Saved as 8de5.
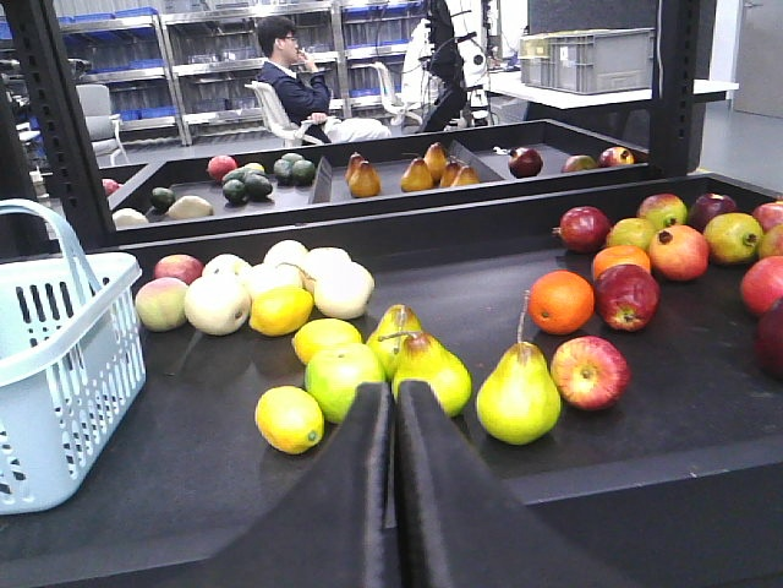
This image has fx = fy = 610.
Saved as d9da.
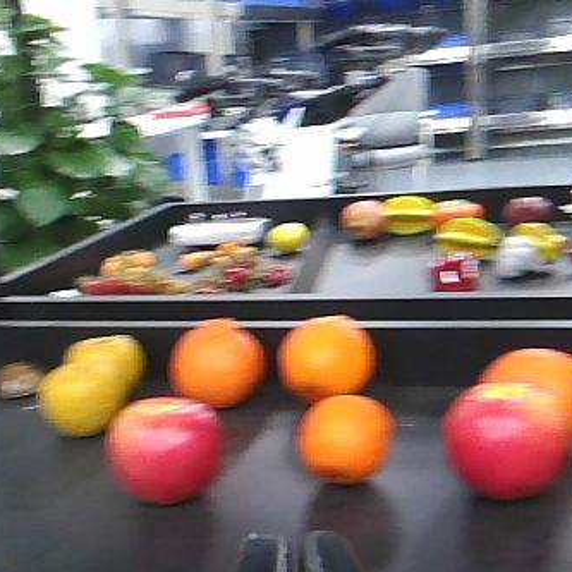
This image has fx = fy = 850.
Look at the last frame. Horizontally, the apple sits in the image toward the left.
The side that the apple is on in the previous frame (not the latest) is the right.
